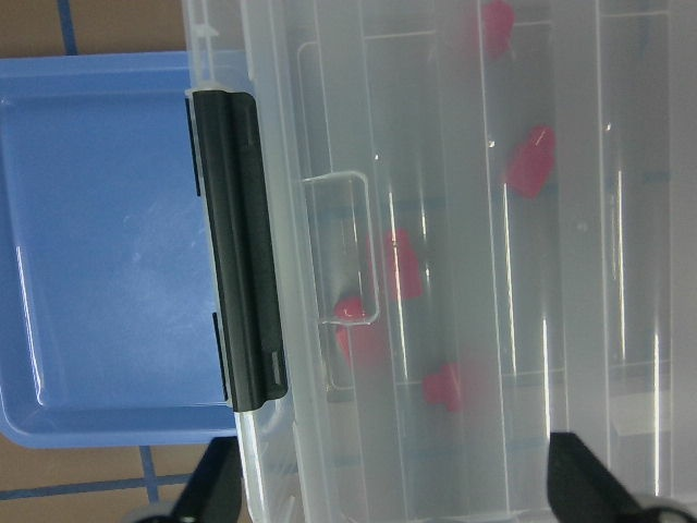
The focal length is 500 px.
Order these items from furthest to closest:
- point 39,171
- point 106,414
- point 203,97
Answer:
1. point 106,414
2. point 39,171
3. point 203,97

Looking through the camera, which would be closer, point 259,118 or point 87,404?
point 259,118

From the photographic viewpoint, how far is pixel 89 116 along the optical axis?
427 millimetres

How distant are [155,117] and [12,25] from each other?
13.8 centimetres

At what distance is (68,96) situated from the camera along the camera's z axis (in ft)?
1.389

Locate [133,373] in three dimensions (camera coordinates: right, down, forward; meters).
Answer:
(-0.200, 0.100, 0.463)

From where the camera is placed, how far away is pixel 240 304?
0.273 m

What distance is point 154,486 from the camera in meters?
0.482

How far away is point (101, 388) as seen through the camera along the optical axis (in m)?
0.465

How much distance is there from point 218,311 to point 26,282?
0.277 m

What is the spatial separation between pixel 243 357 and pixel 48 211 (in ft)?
0.916

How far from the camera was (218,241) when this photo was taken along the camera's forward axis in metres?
0.268

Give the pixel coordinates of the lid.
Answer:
(523, 168)

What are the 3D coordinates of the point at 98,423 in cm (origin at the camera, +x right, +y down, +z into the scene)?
(-23.0, 14.5, 45.8)

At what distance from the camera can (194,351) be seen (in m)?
0.459

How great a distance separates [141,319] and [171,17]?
25.9cm

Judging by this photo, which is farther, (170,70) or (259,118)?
(170,70)

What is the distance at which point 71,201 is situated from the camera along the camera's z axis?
0.438m
